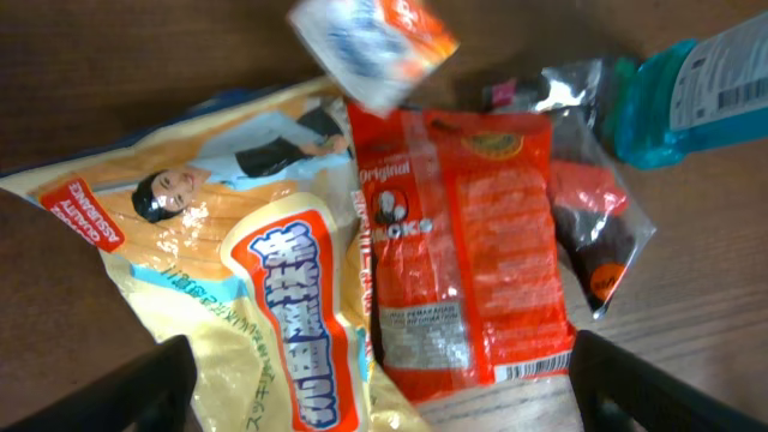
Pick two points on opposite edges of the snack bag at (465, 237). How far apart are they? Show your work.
Actual size ≈ 13.9 cm
Edges: (448, 112), (486, 385)
Size in pixels = √((486 - 448)² + (385 - 112)²) = 276 px
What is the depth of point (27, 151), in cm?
17.6
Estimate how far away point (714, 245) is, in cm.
27.4
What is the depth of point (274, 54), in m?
0.205
